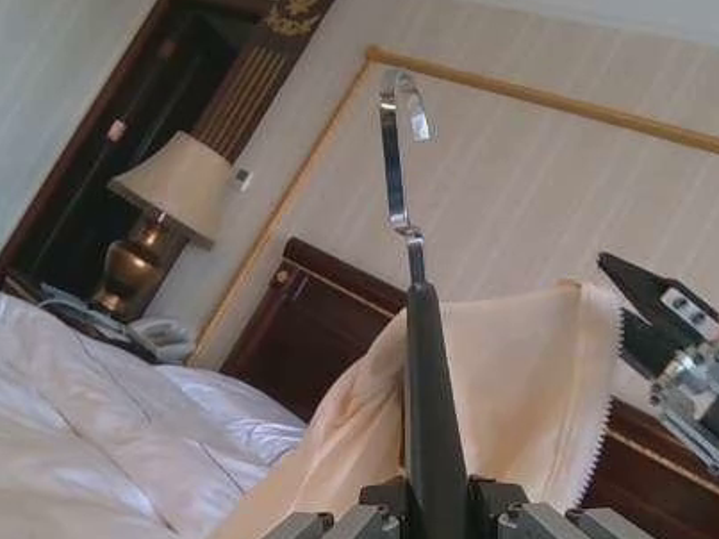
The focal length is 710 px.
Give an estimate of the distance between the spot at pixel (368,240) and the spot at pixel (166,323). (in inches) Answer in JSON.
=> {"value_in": 30.8}
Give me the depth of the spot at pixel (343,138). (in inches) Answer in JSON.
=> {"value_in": 107.5}
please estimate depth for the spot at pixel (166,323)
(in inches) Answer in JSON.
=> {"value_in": 100.5}
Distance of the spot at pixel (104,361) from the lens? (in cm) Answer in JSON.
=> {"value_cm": 156.5}
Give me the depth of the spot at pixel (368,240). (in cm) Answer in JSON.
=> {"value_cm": 247.3}
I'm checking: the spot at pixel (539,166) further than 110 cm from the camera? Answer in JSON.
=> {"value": true}
